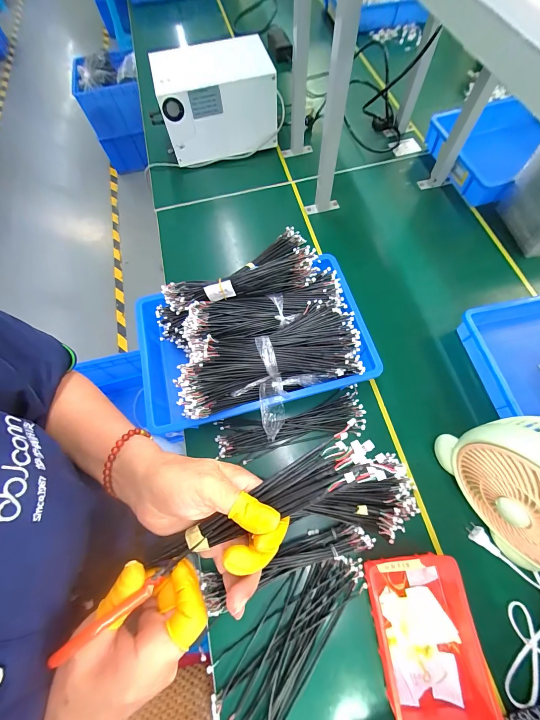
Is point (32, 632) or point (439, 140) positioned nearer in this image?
point (32, 632)

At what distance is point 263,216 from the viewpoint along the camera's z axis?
0.862 meters

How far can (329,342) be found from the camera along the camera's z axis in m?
0.501

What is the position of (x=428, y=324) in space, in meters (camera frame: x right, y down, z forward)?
(0.359, -0.079, 0.650)

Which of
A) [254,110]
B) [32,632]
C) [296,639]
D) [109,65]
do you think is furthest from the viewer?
[109,65]

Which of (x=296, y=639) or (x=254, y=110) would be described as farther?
(x=254, y=110)

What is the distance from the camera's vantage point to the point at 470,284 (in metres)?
0.672

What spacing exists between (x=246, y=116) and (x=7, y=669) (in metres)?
1.008

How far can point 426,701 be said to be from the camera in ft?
1.348

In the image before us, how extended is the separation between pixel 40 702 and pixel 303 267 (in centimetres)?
57.0

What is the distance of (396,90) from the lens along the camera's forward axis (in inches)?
29.61

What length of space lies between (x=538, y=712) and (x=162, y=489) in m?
0.605

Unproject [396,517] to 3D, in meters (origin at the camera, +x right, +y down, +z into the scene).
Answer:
(0.208, 0.258, 0.469)

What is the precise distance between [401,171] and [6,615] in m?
1.057

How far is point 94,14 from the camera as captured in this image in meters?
1.582

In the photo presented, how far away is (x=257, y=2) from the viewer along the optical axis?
1.017 meters

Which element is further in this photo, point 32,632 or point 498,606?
point 498,606

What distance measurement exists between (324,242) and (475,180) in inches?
15.59

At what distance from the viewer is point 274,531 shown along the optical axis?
7.54 inches

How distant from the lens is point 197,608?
0.190m

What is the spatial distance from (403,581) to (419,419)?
30.8 cm

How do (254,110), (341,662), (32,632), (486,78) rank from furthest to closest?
(254,110) > (486,78) > (341,662) > (32,632)

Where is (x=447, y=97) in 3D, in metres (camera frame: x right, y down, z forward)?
(0.649, -0.958, 1.044)
